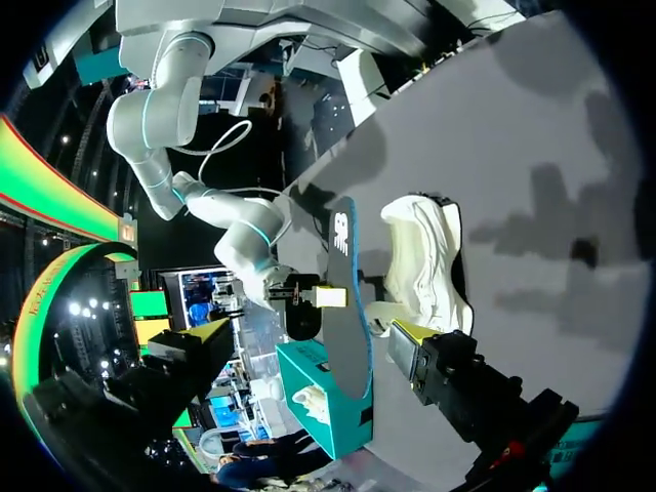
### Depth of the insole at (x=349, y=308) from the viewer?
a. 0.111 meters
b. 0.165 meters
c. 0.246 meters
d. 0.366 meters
c

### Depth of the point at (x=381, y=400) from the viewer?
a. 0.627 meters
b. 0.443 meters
b

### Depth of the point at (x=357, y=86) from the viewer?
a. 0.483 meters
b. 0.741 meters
b

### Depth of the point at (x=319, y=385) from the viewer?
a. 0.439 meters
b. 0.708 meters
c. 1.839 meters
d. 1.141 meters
a

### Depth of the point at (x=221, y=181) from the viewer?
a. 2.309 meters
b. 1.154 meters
a

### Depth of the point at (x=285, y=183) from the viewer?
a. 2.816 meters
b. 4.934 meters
a

